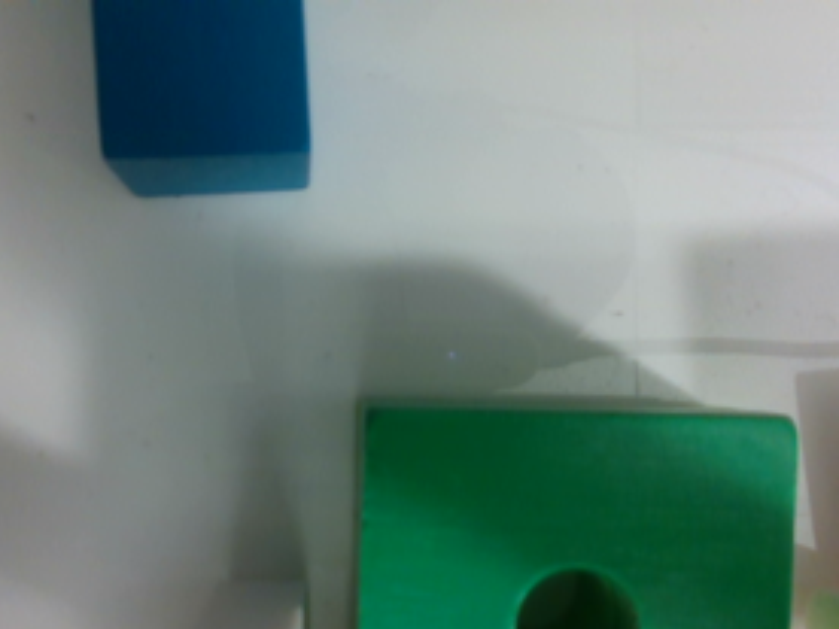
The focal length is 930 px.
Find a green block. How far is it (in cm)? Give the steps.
Location: (475, 533)
Opposite edges: (361, 564), (792, 571)
Size in the image = sqrt((792 - 361)^2 + (571 - 564)^2) = 431 px
Actual size: about 5.9 cm
Depth = focal length * actual size / size in the image = 930 * 5.9 / 431 = 12.7 cm
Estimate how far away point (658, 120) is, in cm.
15.9
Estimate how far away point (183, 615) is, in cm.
15.7
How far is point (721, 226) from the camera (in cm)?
16.0
